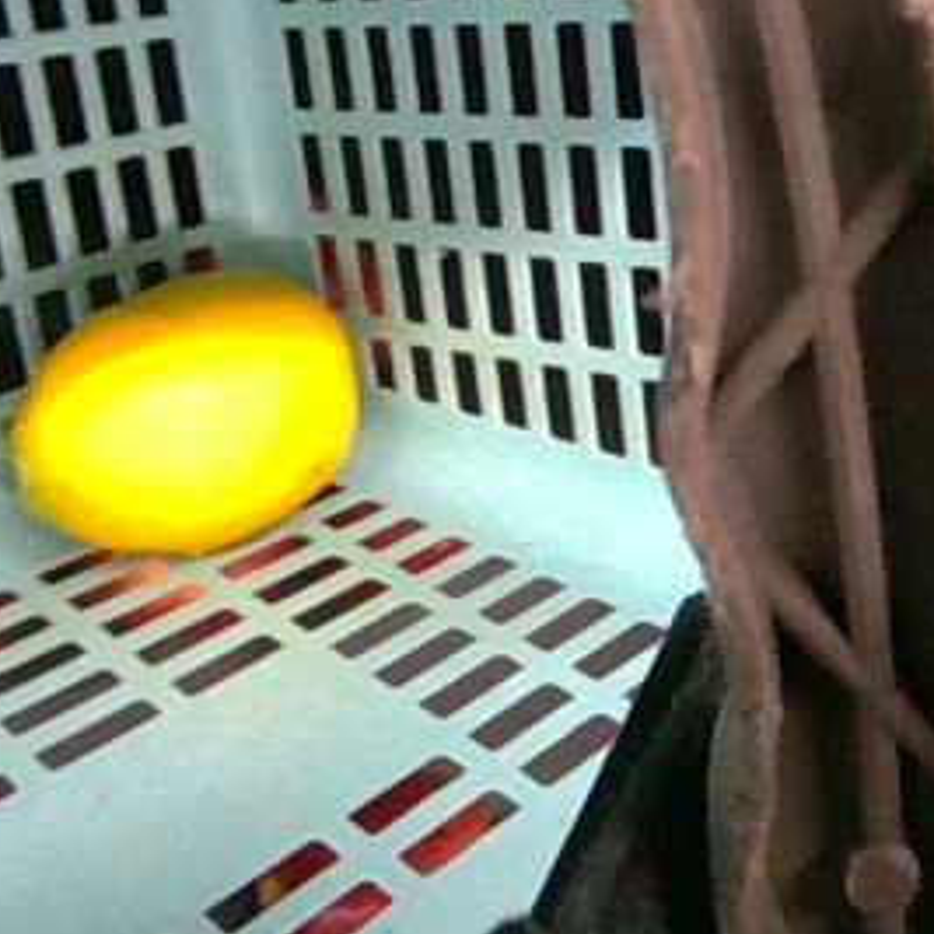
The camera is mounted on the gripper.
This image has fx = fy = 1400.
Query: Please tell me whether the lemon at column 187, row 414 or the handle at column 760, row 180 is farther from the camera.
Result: the lemon
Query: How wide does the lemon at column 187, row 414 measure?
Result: ~7.8 cm
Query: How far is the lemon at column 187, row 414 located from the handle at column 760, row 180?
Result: ~25.8 cm
